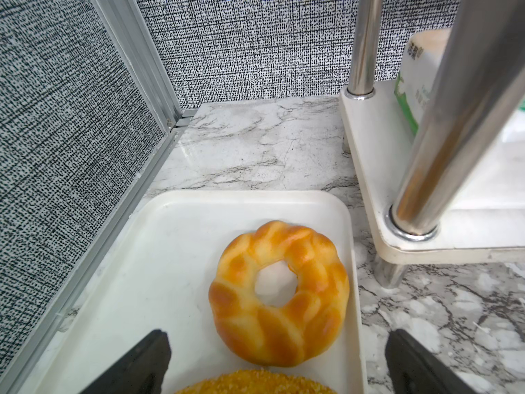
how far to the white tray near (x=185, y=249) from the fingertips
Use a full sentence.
Measured at the fingertips, my distance to the white tray near (x=185, y=249) is 154 mm.
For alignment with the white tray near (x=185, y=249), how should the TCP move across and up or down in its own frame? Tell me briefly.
Go 84 mm to the left and 45 mm down.
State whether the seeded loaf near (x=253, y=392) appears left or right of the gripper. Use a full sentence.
In this image, the seeded loaf near (x=253, y=392) sits on the gripper's left.
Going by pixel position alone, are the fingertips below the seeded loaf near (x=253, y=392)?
No.
